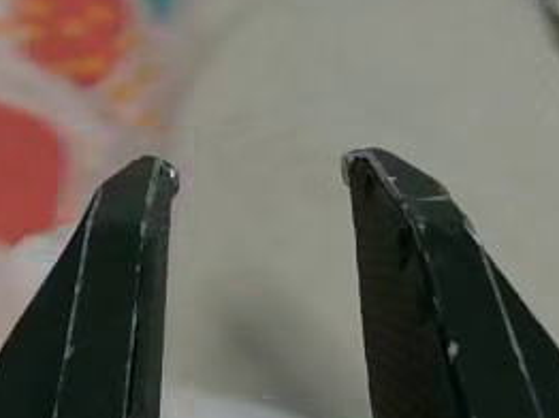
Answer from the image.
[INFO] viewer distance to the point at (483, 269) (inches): 3
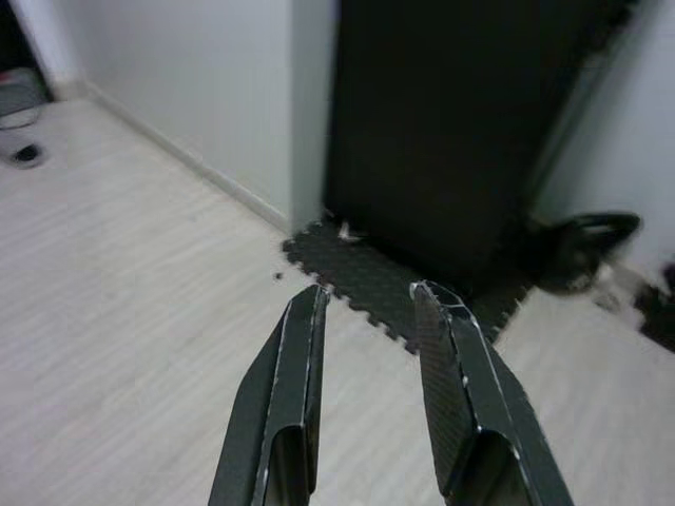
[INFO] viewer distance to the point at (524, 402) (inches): 3
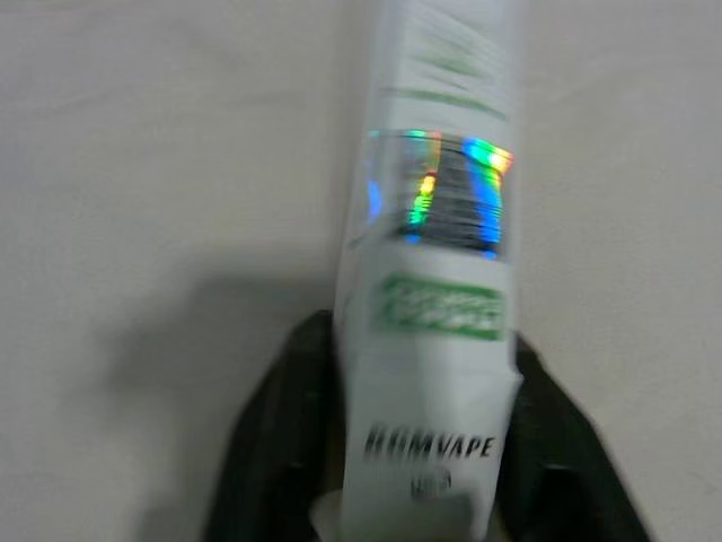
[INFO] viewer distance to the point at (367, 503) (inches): 3
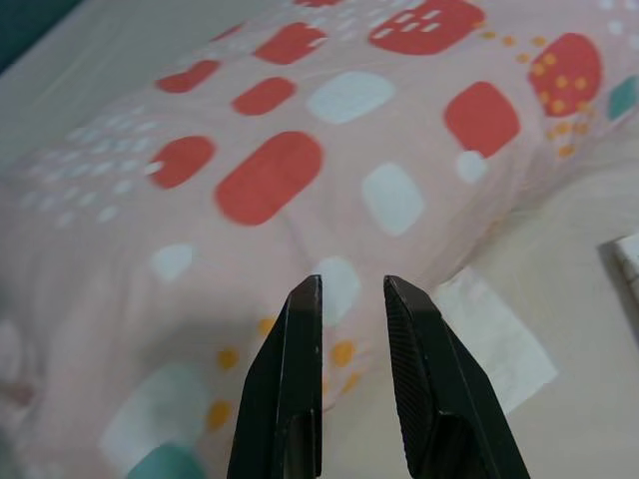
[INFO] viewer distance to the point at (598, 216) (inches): 15
